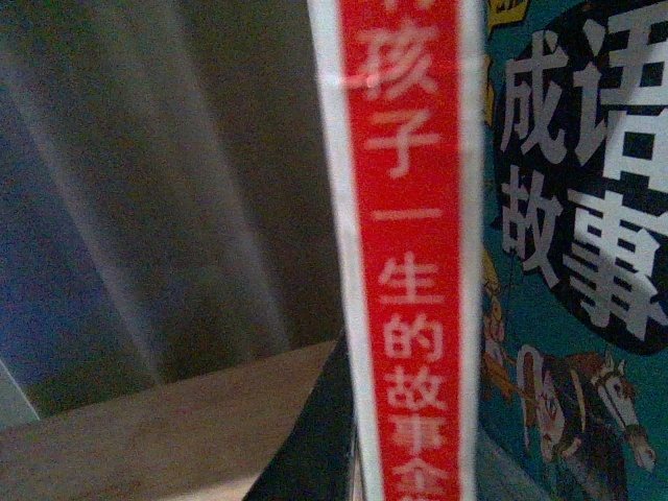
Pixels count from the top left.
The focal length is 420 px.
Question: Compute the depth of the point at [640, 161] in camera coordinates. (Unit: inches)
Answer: 3.7

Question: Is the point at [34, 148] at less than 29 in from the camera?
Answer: Yes

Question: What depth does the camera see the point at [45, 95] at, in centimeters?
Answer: 36.4

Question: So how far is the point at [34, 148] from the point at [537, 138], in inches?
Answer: 16.5

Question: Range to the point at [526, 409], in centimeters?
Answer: 17.6

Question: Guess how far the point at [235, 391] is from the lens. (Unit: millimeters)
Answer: 344

